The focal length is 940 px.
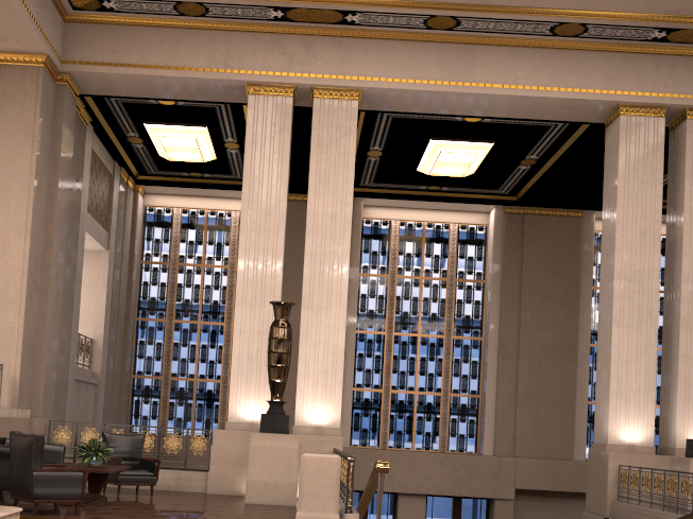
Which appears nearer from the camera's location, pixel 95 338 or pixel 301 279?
pixel 95 338

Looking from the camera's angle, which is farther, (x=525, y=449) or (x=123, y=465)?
(x=525, y=449)

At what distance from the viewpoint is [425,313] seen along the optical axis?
71.8 feet

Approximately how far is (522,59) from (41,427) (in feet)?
30.4

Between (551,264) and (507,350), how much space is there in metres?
2.19

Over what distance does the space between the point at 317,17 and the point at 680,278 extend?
6827 millimetres

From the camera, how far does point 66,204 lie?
15012mm

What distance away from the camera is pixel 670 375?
14.8 meters

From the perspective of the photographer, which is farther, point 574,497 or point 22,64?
point 574,497

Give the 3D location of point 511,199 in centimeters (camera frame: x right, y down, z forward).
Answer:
(369, -132, 2155)

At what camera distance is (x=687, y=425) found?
14334 mm

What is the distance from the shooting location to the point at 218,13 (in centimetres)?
1459

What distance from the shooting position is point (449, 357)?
21.7 metres

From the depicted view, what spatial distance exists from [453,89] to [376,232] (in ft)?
24.9

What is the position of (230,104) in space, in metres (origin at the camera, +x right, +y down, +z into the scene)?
(-1.94, -2.56, 15.88)

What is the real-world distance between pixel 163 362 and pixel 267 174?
26.8 ft

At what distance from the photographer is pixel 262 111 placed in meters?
14.9

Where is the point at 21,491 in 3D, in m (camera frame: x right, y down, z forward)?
(-3.30, 2.35, 9.17)

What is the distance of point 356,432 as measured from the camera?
69.9 feet

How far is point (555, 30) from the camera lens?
1475cm

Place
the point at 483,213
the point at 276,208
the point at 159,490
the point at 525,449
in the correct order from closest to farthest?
the point at 159,490
the point at 276,208
the point at 525,449
the point at 483,213

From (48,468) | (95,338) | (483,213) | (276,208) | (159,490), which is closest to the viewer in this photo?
(48,468)

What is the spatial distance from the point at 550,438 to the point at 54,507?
13.6 m
